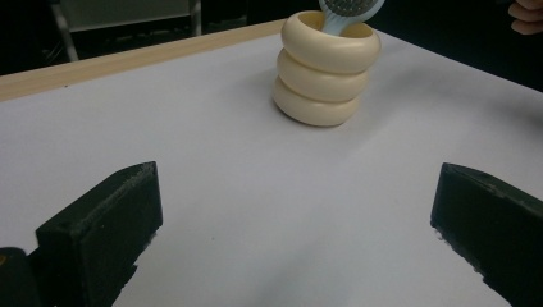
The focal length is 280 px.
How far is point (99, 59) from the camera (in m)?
0.395
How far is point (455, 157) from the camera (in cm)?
31.5
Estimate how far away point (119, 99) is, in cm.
30.1
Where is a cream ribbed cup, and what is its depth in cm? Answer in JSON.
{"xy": [324, 60], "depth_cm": 26.0}
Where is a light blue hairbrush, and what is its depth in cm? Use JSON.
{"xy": [343, 14], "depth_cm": 28.1}
